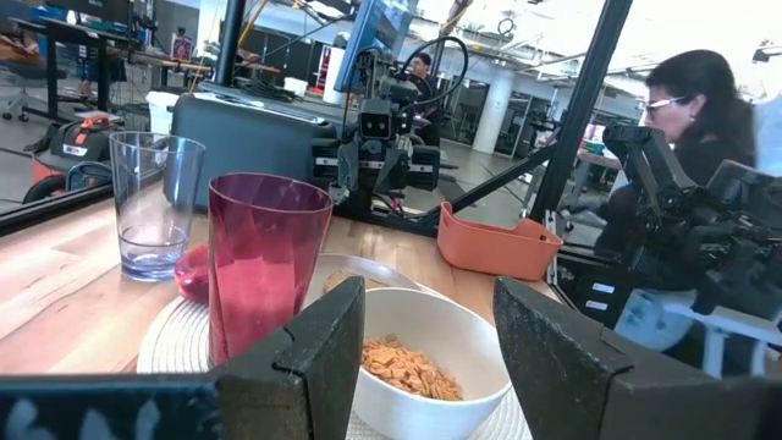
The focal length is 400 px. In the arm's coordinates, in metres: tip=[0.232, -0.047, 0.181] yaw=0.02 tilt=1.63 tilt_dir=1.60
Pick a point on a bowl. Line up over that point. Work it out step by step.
Bowl: at (438, 329)
Where the gripper would land: below the picture
Error right in the picture ≈ 0.070 m
Error up in the picture ≈ 0.231 m
Picture right, in the arm's axes = (cos(yaw), sin(yaw)) = (cos(0.02), sin(0.02)) = (1.000, 0.020)
Picture up, in the arm's axes = (-sin(yaw), cos(yaw)) = (-0.020, 1.000)
Move = error right · picture right + error up · picture up = 0.070 · (1.000, 0.020) + 0.231 · (-0.020, 1.000) = (0.065, 0.232) m
Goal = tip + move = (0.232, -0.047) + (0.065, 0.232) = (0.297, 0.185) m
Length of the move = √(0.065² + 0.232²) = 0.241 m
Lined up to begin with (within 0.02 m)? 0.241 ≥ 0.02, so no
